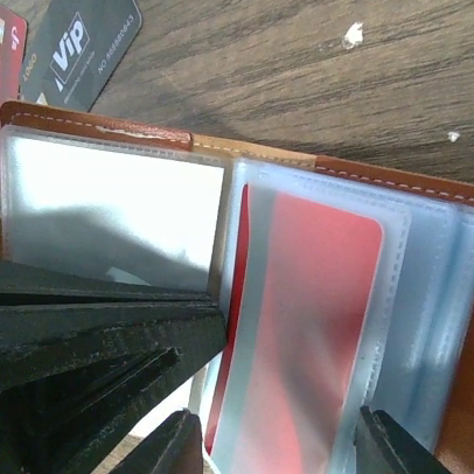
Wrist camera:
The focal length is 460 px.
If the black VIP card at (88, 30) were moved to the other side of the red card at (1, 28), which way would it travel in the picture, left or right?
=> left
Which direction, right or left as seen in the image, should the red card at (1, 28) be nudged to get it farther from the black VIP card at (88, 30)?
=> left
